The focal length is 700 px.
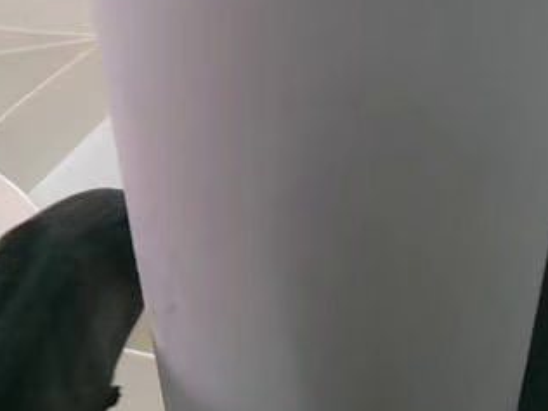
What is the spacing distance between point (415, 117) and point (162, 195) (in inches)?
0.93

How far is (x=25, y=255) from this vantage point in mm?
73

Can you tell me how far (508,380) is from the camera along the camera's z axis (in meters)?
0.071

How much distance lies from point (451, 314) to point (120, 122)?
0.111ft

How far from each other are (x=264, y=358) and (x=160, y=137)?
2.2cm

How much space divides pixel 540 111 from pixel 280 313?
0.091 ft

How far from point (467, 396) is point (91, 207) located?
4.6 centimetres

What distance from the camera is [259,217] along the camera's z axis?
2.29 inches

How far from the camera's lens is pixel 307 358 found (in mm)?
63

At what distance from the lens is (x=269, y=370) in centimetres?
6.6

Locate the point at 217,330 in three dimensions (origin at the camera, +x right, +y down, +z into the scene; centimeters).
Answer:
(-0.5, 1.1, 6.6)

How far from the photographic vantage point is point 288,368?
0.065 metres

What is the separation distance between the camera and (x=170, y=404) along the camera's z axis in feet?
0.260

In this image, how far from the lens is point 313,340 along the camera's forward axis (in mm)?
62

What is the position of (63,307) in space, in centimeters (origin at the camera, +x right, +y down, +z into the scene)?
(-2.1, 1.0, 7.2)

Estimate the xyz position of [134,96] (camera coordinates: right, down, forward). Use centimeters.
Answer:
(-1.2, -0.9, 6.0)

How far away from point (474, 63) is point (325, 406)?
34 millimetres

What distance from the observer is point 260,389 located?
67mm
